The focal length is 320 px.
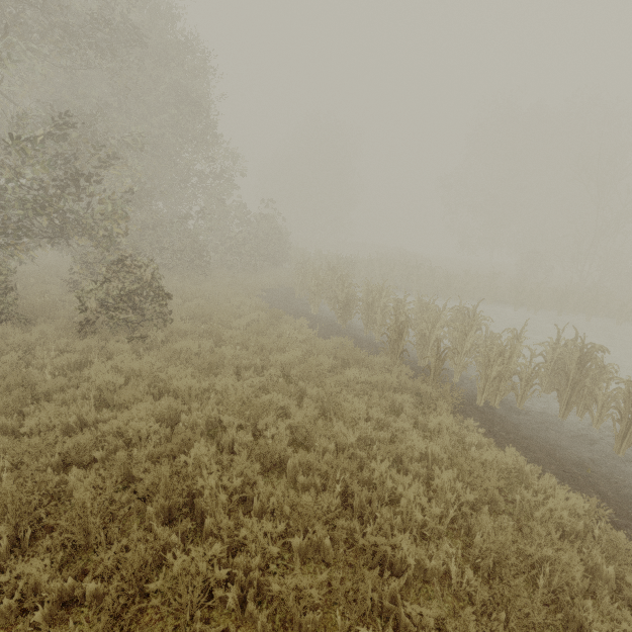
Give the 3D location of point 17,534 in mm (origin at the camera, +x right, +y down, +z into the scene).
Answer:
(-3428, 2508, 3755)

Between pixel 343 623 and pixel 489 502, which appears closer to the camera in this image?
pixel 343 623

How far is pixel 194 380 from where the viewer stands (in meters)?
6.10

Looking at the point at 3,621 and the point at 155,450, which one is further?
the point at 155,450

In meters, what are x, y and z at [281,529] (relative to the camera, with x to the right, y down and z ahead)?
(-0.39, 2.42, 3.68)

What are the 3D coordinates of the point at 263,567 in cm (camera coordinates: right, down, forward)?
(-59, 284, 367)

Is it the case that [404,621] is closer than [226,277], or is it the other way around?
[404,621]

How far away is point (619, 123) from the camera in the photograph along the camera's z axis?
30989 mm

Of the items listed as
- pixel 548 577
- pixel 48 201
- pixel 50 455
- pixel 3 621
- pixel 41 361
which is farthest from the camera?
pixel 48 201

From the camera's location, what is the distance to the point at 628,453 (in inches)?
252

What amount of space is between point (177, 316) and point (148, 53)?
10.4 meters

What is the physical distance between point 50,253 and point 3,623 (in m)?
22.9

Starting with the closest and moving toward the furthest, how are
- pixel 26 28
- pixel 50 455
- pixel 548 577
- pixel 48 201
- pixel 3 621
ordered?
pixel 3 621 → pixel 548 577 → pixel 50 455 → pixel 48 201 → pixel 26 28

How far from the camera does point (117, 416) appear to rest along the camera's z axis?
531 cm

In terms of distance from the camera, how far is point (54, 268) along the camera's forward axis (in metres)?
15.0

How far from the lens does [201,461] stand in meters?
4.66

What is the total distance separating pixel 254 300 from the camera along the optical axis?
13.7m

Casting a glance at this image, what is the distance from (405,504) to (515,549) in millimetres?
1208

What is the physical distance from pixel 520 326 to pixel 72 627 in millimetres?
17440

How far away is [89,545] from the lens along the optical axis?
372 centimetres
